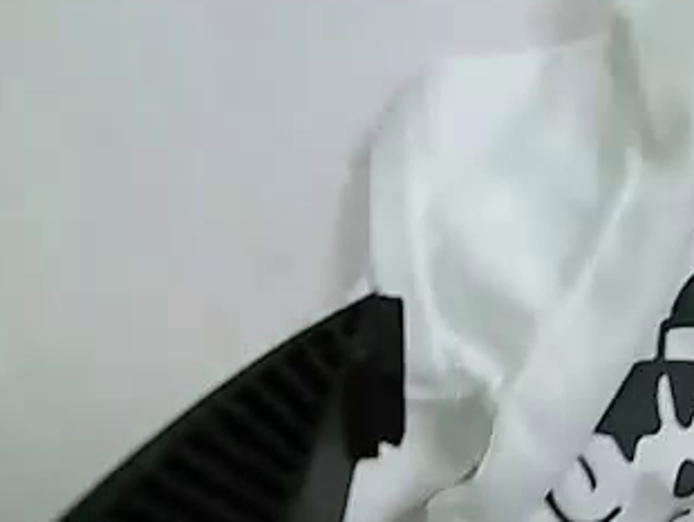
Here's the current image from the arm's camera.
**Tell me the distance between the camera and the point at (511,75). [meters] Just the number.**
0.334

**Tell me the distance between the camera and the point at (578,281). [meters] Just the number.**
0.303

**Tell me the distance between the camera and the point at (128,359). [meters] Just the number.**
0.367

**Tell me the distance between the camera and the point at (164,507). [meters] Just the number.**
0.097

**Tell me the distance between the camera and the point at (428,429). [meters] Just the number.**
0.326

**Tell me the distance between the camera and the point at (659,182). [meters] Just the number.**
0.304

